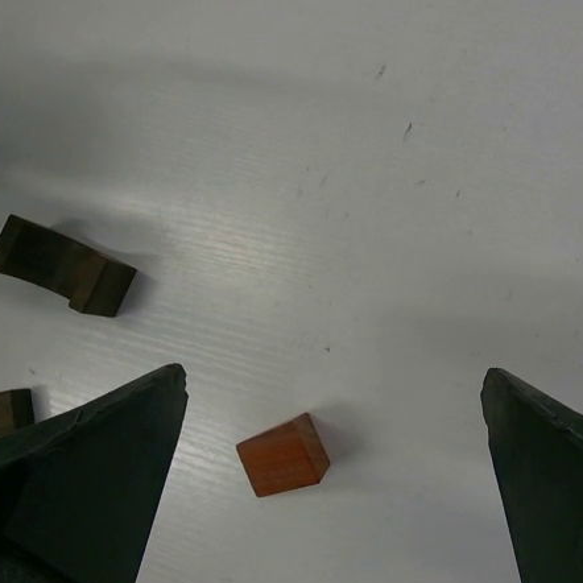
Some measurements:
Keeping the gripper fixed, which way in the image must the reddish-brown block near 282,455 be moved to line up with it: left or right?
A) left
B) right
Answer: B
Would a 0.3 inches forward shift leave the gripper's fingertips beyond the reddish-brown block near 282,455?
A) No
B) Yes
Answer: A
